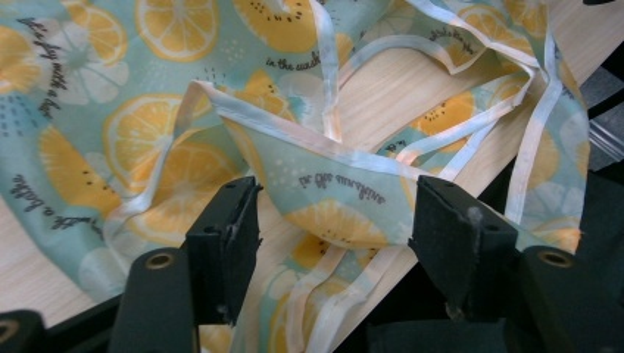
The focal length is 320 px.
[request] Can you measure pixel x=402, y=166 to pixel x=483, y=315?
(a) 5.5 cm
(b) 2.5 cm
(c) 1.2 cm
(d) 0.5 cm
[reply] (a)
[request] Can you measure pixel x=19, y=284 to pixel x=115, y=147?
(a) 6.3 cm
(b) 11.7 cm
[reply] (a)
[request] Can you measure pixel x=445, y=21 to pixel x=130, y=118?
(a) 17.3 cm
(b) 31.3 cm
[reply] (a)
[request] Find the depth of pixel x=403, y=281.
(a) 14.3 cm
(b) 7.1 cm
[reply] (a)
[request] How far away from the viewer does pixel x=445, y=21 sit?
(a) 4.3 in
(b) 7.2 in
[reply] (b)
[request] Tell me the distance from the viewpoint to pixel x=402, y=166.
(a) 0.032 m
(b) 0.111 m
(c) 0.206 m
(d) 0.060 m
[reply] (b)
